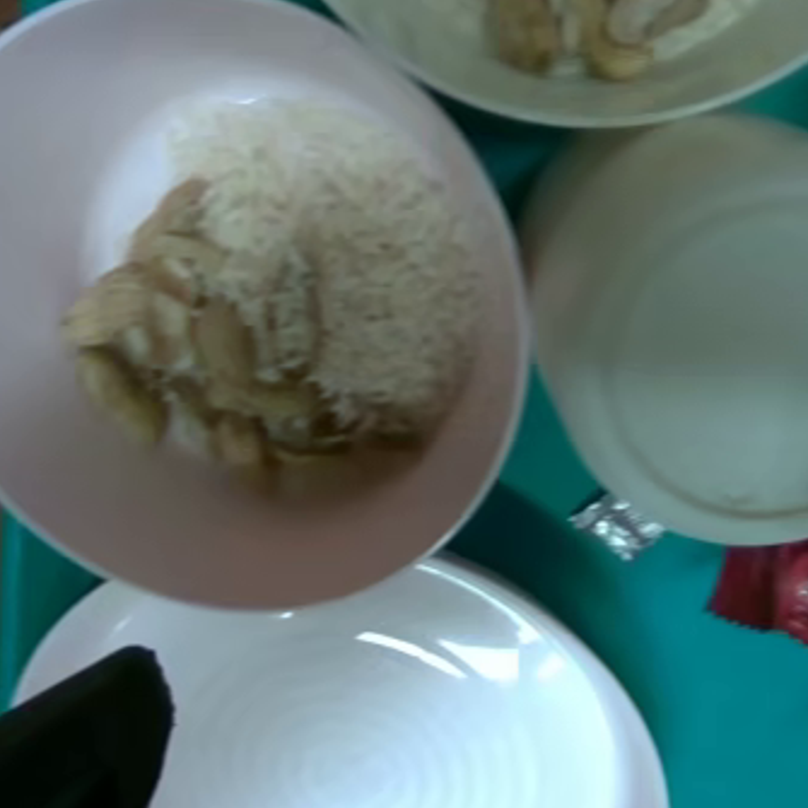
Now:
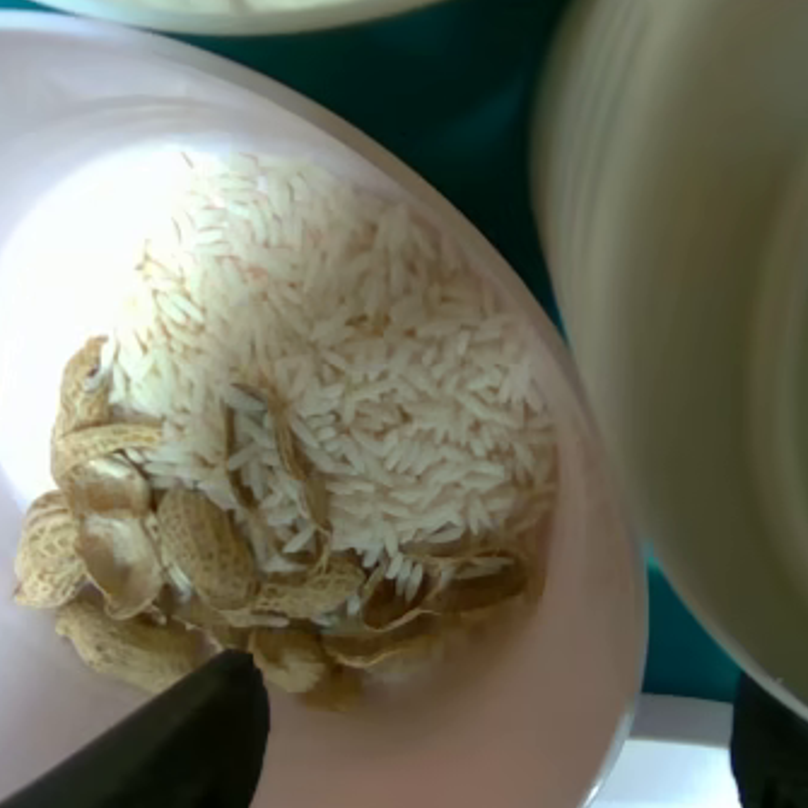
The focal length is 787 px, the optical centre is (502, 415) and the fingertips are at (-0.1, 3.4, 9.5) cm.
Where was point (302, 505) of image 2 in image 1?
[306, 341]
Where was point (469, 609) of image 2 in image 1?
[375, 448]
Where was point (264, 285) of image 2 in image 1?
[336, 200]
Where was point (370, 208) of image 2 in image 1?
[422, 185]
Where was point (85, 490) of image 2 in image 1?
[158, 275]
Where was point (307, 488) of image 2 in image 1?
[314, 332]
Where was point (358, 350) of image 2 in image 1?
[378, 263]
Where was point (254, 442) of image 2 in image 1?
[293, 291]
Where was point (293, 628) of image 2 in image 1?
[253, 421]
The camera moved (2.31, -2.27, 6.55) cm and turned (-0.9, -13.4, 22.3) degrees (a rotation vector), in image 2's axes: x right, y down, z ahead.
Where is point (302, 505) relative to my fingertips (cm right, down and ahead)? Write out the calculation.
Match in image 1: (306, 341)
Lens distortion: small
Corrected for the turn = (306, 341) rotated by (0.9, 13.4, -22.3) degrees = (474, 374)
Parallax in x = 474 - 302 = 172 px
Pixels from centre = 474 - 502 = -28 px
Depth = (focal length * move right - pixels from centre * move ahead) / parallax = (787 * 2.31 - (-28) * 6.55) / 172 = (1817.97 - (-183.4)) / 172 = 2001.37 / 172 = 11.6 cm
Right of the camera = (x - centre x) * depth / focal length = (302 - 502) * 11.6 / 787 = -2.9 cm
Down from the camera = (y - centre y) * depth / focal length = (505 - 415) * 11.6 / 787 = 1.3 cm
Offset = (right, down, depth) - fingertips = (-2.9, 1.3, 11.6) - (-0.1, 3.4, 9.5) = (-2.8, -2.1, 2.1) cm
Between the fingers? no
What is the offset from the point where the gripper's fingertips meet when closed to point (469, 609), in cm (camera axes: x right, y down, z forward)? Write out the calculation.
Match in image 1: (375, 448)
Lens distortion: small
Corrected for the turn = (375, 448) rotated by (0.9, 13.4, -22.3) degrees = (575, 446)
Parallax in y = 446 - 609 = -163 px
Pixels from centre = 446 - 415 = 31 px
Depth = (focal length * move down - pixels from centre * move ahead) / parallax = (787 * (-2.27) - 31 * 6.55) / (-163) = (-1786.49 - 203.05) / (-163) = -1989.54 / (-163) = 12.2 cm
Right of the camera = (x - centre x) * depth / focal length = (469 - 502) * 12.2 / 787 = -0.5 cm
Down from the camera = (y - centre y) * depth / focal length = (609 - 415) * 12.2 / 787 = 3.0 cm
Offset = (right, down, depth) - fingertips = (-0.5, 3.0, 12.2) - (-0.1, 3.4, 9.5) = (-0.4, -0.4, 2.7) cm
Between the fingers? no
